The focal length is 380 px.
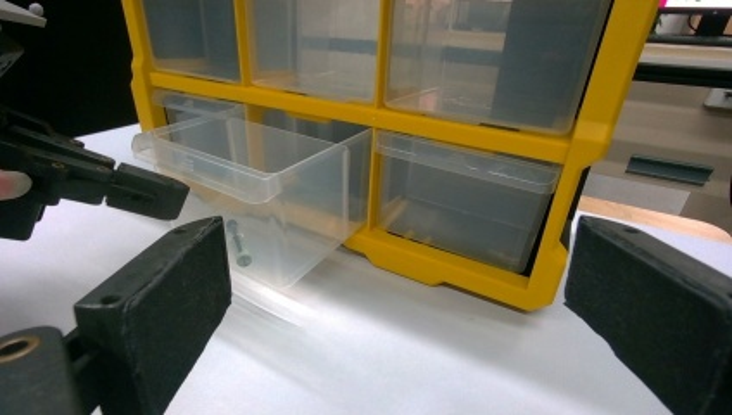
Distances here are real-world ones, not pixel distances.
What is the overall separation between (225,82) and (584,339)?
0.328 metres

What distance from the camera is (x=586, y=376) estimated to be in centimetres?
20.9

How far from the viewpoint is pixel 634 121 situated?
109.6 centimetres

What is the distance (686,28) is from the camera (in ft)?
4.374

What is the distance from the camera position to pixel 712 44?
1.089m

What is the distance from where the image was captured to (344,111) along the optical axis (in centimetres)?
26.2

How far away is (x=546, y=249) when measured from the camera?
0.224 metres

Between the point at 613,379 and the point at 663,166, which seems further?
the point at 663,166

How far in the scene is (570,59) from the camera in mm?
193

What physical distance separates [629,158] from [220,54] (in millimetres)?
1252

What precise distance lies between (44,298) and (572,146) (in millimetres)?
341

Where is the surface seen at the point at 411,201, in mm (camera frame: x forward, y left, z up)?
(274, -34, 4)

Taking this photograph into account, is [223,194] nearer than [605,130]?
No

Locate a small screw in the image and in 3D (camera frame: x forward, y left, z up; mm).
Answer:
(240, 242), at (231, 76, -22)

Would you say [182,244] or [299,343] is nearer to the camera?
[182,244]

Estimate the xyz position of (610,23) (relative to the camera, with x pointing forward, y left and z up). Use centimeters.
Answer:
(17.2, -11.3, 8.5)

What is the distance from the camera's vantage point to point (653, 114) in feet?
3.504

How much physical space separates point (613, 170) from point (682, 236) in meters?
0.979
